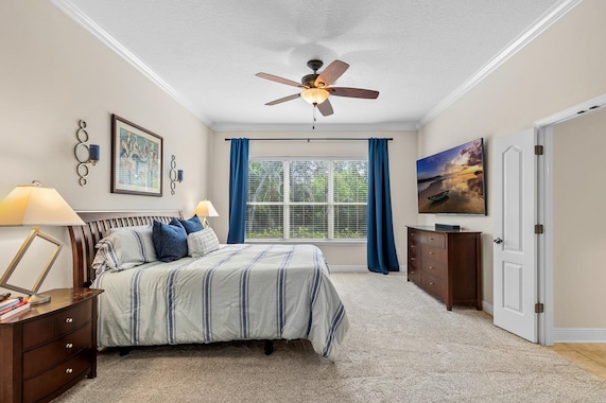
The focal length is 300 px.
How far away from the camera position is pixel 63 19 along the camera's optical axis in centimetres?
248

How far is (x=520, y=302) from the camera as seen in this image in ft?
9.22

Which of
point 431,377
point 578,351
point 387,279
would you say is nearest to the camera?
point 431,377

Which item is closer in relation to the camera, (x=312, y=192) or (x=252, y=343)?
(x=252, y=343)

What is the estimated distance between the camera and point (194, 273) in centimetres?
248

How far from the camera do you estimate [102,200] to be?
115 inches

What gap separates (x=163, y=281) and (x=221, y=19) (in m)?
2.23

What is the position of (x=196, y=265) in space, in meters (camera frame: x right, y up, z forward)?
(-0.92, -0.56, 2.65)

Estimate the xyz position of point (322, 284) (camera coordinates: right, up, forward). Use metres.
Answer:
(0.16, -0.67, 2.42)

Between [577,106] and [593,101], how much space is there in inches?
5.3

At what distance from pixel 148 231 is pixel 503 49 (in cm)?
402

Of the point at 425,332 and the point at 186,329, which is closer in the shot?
the point at 186,329

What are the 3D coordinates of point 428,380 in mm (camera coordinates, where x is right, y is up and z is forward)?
(891, -1270, 2097)

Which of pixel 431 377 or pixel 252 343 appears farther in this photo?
pixel 252 343

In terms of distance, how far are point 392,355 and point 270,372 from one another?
1.01 meters

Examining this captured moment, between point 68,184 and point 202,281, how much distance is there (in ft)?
4.49

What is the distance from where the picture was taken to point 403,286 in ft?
15.1

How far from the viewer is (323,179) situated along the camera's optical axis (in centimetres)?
590

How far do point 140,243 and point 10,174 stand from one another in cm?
106

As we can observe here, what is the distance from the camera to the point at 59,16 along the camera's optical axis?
8.03 ft

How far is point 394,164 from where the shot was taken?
576 centimetres

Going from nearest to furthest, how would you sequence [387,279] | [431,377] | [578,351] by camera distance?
[431,377]
[578,351]
[387,279]

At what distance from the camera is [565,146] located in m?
2.78
